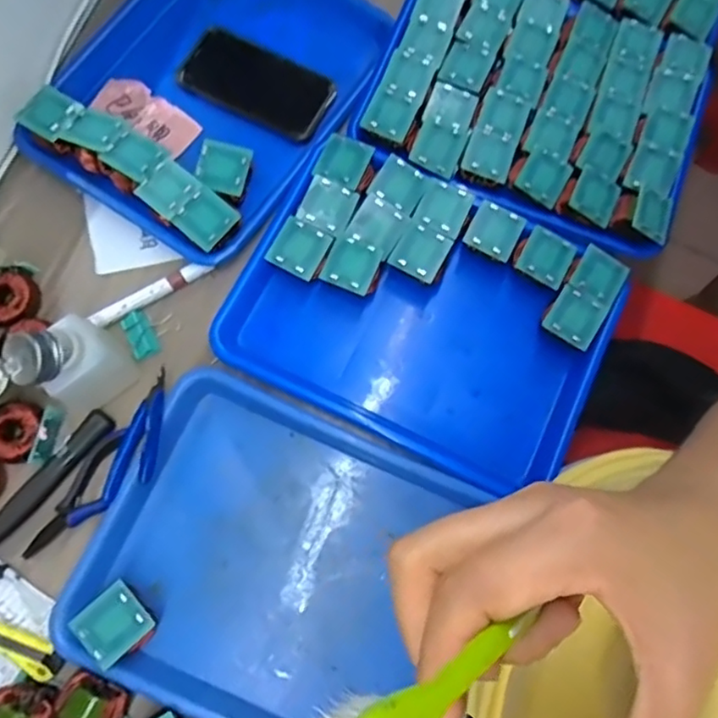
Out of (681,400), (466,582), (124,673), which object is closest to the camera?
(466,582)

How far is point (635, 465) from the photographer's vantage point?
17.52 inches

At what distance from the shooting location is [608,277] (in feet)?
1.76

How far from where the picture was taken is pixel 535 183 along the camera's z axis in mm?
558

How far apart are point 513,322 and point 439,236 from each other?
0.356 ft

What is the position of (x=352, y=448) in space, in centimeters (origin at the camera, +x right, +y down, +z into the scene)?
(-0.5, 7.9, 53.8)

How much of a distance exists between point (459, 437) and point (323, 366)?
14.0 centimetres

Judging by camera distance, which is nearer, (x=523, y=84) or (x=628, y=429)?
(x=523, y=84)

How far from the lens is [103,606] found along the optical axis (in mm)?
484

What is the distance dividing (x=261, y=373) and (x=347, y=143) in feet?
0.76

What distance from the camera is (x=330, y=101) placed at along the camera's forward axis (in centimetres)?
61.0

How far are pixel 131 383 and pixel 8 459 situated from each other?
0.369 feet

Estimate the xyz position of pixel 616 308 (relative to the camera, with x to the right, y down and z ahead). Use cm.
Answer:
(23.9, -4.7, 53.9)

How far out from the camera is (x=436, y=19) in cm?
60.1

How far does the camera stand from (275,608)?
528mm

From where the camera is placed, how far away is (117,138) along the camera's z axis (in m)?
0.56

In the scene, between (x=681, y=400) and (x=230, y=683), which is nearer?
(x=230, y=683)

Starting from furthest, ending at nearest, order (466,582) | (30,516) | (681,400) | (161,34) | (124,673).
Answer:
(681,400) → (161,34) → (30,516) → (124,673) → (466,582)

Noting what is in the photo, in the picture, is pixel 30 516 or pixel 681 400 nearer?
pixel 30 516

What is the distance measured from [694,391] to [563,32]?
45.7 cm

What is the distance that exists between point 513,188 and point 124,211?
1.217 ft

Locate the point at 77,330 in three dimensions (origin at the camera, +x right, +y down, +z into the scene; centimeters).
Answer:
(-22.0, -2.3, 48.8)

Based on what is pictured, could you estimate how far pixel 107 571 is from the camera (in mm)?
524
